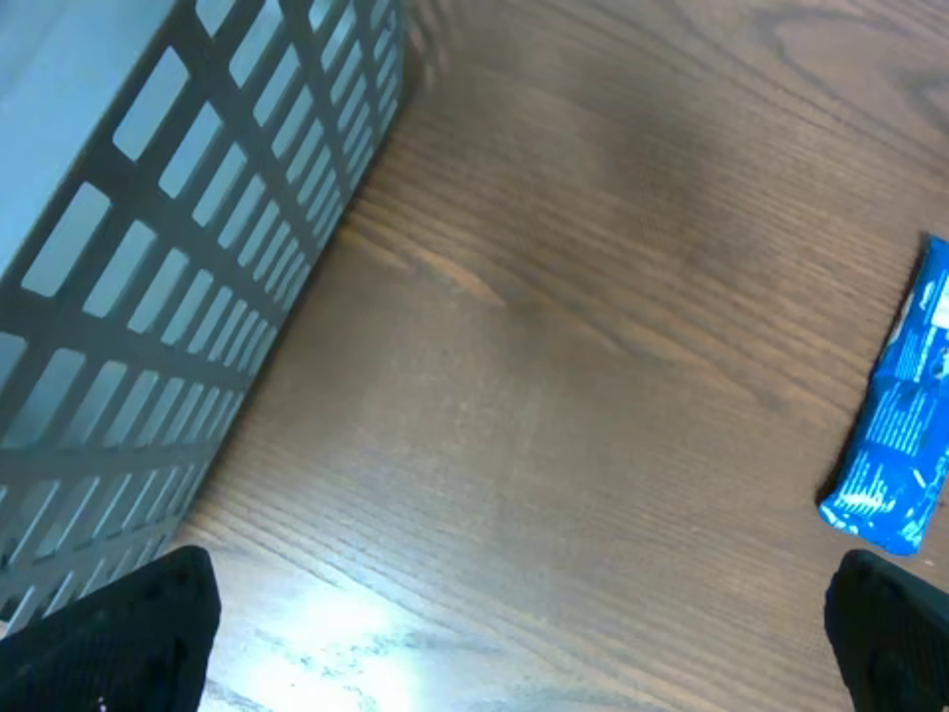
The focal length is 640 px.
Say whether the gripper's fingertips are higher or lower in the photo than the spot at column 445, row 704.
Higher
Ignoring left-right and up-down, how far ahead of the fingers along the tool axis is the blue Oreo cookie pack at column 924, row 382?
10.1 inches
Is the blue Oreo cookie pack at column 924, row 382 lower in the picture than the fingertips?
No
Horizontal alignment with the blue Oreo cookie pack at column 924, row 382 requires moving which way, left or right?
Right
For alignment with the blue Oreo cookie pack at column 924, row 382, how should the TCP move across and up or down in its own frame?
Right by 9.3 inches, down by 4.1 inches
